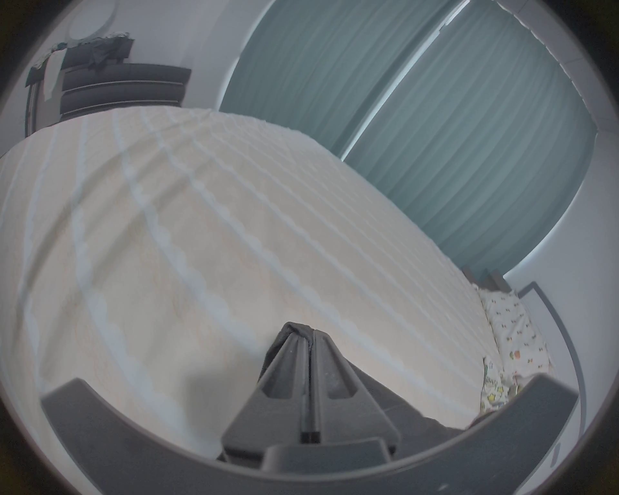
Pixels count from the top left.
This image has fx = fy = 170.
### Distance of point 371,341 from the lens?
17.3 cm

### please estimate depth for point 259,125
57.1 cm

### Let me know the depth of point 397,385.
14.4 cm

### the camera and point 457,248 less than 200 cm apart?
Yes

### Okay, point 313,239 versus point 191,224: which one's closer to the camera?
Point 191,224

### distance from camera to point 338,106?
104.8 cm

